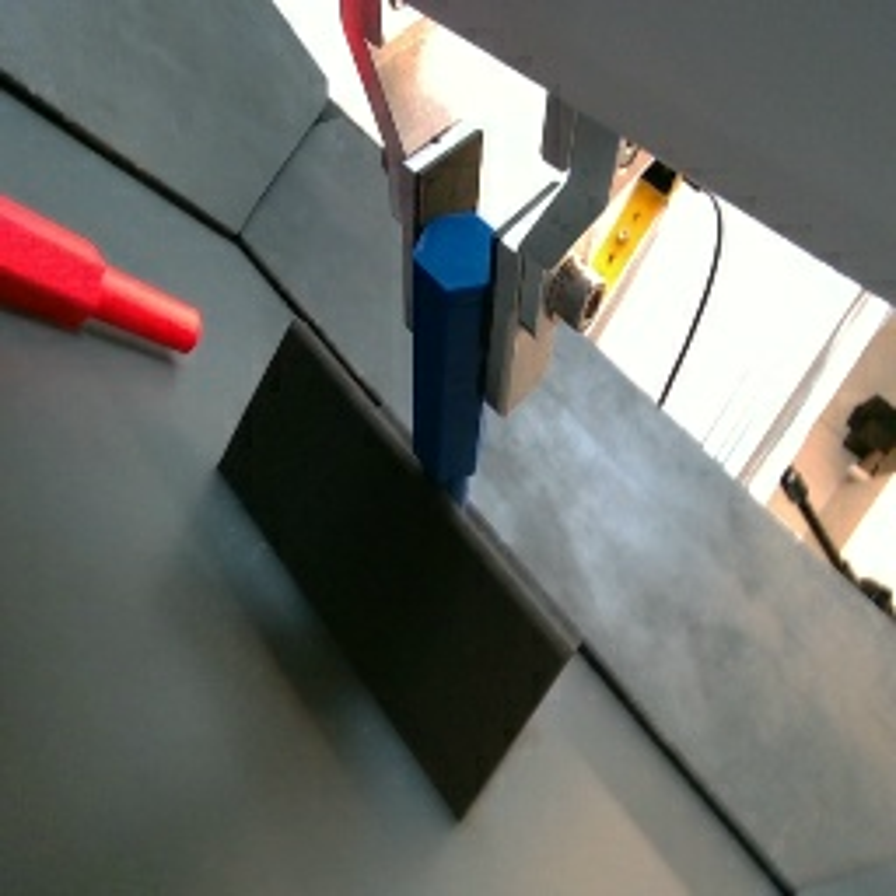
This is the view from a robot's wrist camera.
the peg observed depth (cm):
12.6
the fixture observed depth (cm):
16.6
the fixture est. width (cm):
5.1
